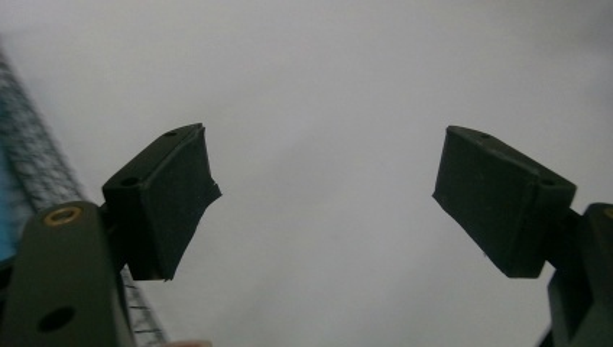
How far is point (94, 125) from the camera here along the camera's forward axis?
0.705ft

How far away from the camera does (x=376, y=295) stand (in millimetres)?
192

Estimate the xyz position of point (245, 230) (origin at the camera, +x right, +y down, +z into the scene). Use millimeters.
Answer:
(-39, 36, 198)

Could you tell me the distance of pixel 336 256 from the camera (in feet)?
0.652

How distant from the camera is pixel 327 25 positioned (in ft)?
0.940

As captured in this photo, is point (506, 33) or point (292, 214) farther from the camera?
point (506, 33)

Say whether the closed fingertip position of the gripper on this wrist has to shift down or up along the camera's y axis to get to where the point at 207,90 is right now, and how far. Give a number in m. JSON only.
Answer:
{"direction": "up", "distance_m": 0.059}

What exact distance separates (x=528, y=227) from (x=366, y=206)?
140 mm

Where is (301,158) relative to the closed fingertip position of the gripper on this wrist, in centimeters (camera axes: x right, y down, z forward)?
(-0.8, -0.6, 11.9)

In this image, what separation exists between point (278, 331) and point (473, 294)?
0.126m

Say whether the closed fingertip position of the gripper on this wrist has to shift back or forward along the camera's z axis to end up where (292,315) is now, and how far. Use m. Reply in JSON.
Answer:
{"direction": "forward", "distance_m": 0.073}

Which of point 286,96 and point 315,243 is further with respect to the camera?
point 286,96

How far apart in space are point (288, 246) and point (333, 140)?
0.283ft

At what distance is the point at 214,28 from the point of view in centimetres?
26.8

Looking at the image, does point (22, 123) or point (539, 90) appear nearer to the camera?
point (22, 123)

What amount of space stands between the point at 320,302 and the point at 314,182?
78 mm

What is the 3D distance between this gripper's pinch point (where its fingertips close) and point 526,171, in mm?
59

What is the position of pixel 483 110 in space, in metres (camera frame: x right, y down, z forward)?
(0.152, -0.054, 0.269)

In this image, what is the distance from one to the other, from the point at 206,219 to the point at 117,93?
0.119 m

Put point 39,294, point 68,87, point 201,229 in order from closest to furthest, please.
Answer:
1. point 39,294
2. point 201,229
3. point 68,87

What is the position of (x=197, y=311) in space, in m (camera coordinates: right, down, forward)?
(-0.061, 0.077, 0.175)

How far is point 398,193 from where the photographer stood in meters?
0.225

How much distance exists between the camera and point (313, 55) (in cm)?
26.9

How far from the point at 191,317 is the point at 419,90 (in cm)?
24.1

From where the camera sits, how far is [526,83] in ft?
0.953

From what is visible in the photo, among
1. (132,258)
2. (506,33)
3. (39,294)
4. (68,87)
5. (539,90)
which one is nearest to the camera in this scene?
(39,294)

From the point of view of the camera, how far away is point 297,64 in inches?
10.35
